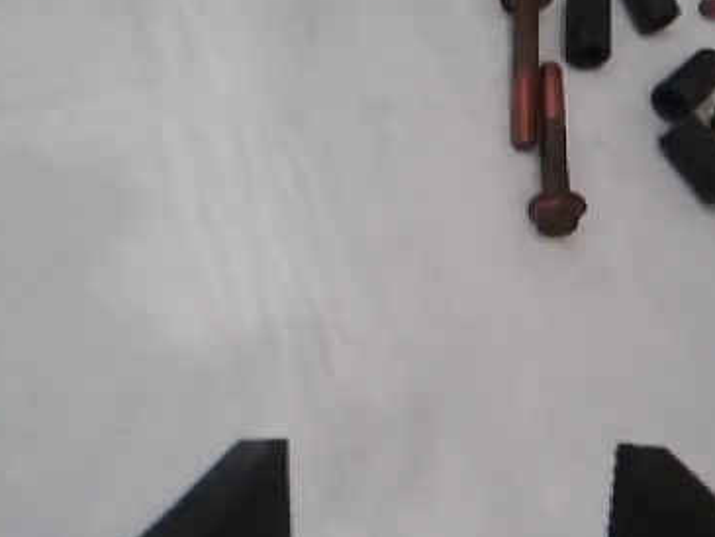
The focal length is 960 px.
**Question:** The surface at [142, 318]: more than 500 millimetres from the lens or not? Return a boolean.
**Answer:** false

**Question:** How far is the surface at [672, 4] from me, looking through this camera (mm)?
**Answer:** approx. 385 millimetres

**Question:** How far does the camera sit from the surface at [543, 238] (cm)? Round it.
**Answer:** approx. 34 centimetres

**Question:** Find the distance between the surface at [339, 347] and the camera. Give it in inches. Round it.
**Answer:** approx. 12 inches

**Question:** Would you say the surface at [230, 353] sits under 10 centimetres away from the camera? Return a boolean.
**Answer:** false

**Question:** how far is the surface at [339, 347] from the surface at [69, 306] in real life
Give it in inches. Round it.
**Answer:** approx. 3 inches

